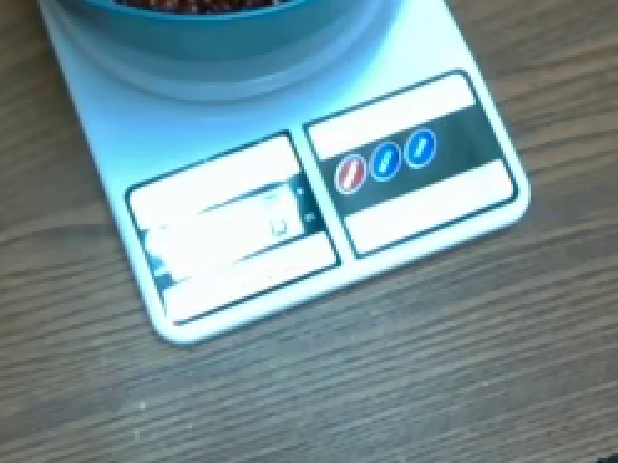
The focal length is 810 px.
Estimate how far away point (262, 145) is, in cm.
31.1
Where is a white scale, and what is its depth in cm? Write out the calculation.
Pixel: (305, 182)
Edge pixels: (101, 173), (463, 38)
Apparent span = sqrt((463 - 101)**2 + (173 - 38)**2) = 386 px
True span ~ 15.1 cm
Depth = focal length * true span / apparent span = 810 * 15.1 / 386 = 31.7 cm
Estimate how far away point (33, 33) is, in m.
0.355
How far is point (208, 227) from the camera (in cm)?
30.6
